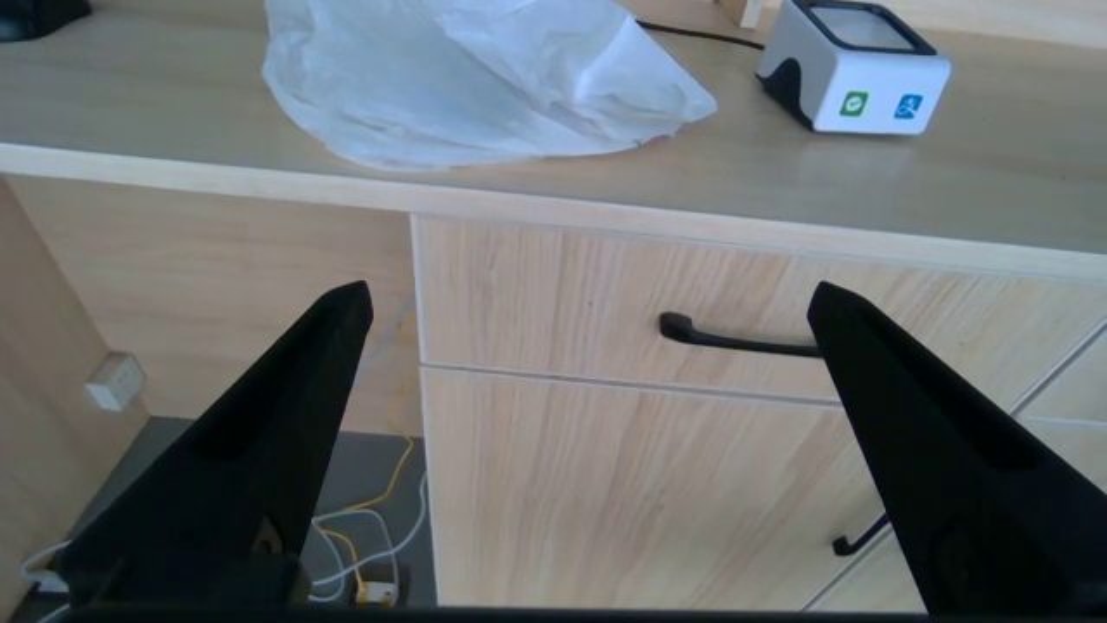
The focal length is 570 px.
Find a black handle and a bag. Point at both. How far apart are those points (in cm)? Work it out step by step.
Black handle: pixel (675, 322), depth ≈ 35.4 cm
Bag: pixel (428, 83), depth ≈ 28.0 cm
Gap across the image ≈ 18.2 cm
Depth gap = 35.4 - 28.0 = 7.4 cm
Distance = √(gap across the image² + depth gap²) = √(18.2² + 7.4²) = 19.6 cm
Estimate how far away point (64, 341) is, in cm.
98.3
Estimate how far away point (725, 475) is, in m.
0.485
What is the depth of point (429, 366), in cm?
40.0
